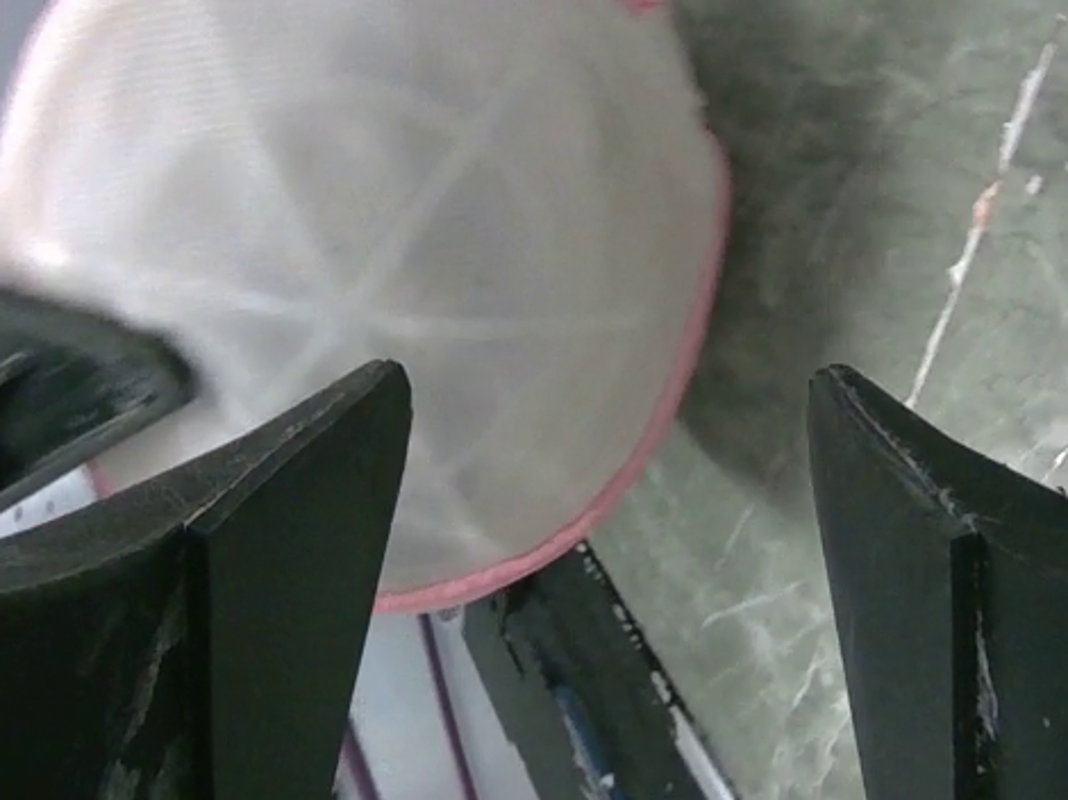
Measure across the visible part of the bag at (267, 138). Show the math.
Actual size: about 15.2 cm
Endpoints: (30, 34), (702, 329)
Size in pixels = sqrt((702 - 30)^2 + (329 - 34)^2) = 734 px
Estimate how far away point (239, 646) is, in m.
0.089
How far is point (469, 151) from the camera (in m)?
0.189
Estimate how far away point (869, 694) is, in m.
0.111
